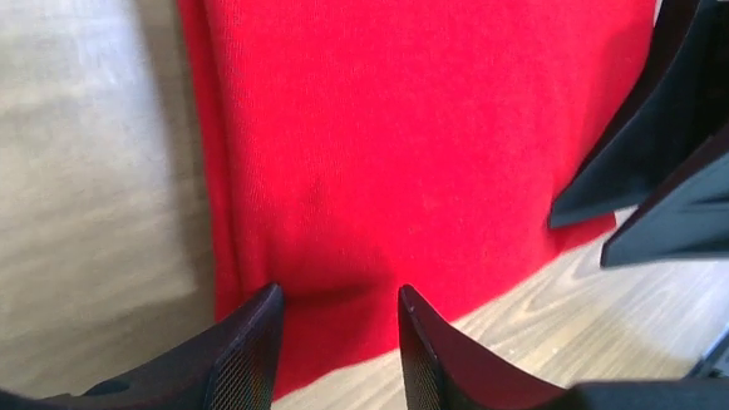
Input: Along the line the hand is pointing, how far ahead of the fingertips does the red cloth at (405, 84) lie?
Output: 58 mm
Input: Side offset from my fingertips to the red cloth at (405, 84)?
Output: Right 22 mm
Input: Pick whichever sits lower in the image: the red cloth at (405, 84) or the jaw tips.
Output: The jaw tips
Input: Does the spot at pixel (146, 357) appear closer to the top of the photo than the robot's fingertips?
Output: No
